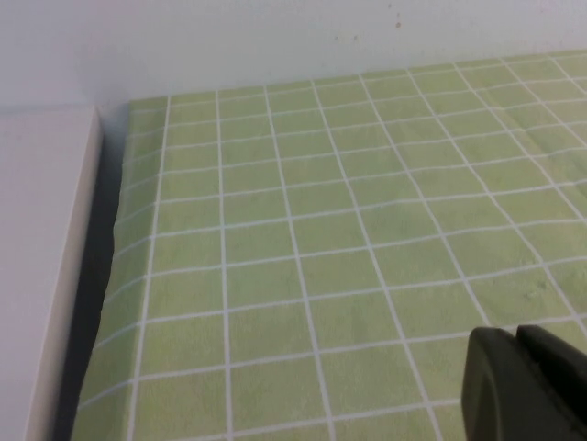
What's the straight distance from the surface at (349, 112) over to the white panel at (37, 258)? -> 30.9 centimetres.
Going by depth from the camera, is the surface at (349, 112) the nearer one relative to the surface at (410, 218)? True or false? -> False.
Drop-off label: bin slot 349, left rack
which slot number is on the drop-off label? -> Slot 349
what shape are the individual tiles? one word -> Square
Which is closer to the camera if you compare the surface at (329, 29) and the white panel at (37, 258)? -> The white panel at (37, 258).
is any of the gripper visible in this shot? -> Yes, at bottom right
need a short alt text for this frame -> Green tiled surface with pale grout lines
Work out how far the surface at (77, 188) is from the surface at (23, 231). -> 6.3 centimetres.
